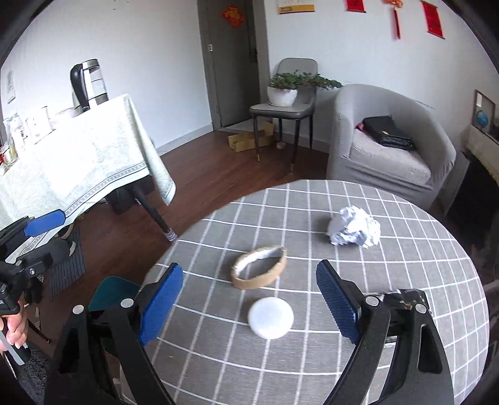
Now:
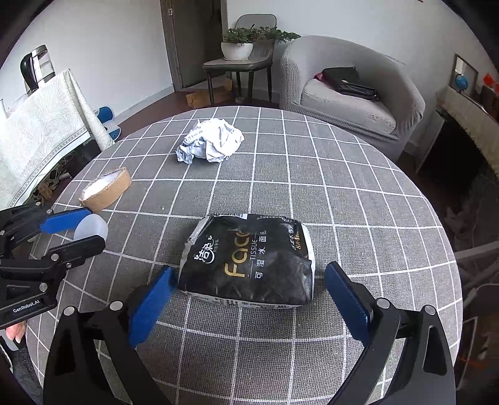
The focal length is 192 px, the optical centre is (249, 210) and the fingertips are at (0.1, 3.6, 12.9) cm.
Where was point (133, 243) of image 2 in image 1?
[317, 320]
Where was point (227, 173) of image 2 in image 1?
[368, 255]
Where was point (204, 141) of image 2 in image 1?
[362, 233]
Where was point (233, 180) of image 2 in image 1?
[374, 262]
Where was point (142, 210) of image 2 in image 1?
[313, 289]
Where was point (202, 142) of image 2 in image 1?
[360, 233]
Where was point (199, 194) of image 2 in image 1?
[356, 274]
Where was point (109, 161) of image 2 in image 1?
[234, 227]
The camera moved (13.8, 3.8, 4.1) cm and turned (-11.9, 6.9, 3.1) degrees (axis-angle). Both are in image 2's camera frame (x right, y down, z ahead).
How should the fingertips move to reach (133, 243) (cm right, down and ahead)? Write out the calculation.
Same point in image 1: (317, 320)
Lens distortion: too large to triangulate
Depth ≈ 13.0 cm
Right of the camera ≈ -9.1 cm
Down from the camera ≈ 2.7 cm
Offset = (right, down, depth) - fingertips = (-9.1, 2.7, 13.0) - (0.1, 3.6, 12.9) = (-9.2, -0.9, 0.1) cm
Between the fingers? no
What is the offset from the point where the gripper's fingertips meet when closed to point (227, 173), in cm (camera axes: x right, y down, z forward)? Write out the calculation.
Same point in image 1: (368, 255)
Lens distortion: too large to triangulate
Depth ≈ 17.2 cm
Right of the camera = (x - centre x) * depth / focal length = (227 - 249) * 17.2 / 192 = -2.0 cm
Down from the camera = (y - centre y) * depth / focal length = (173 - 210) * 17.2 / 192 = -3.3 cm
Offset = (right, down, depth) - fingertips = (-2.0, -3.3, 17.2) - (0.1, 3.6, 12.9) = (-2.1, -6.9, 4.3) cm
Between the fingers? no
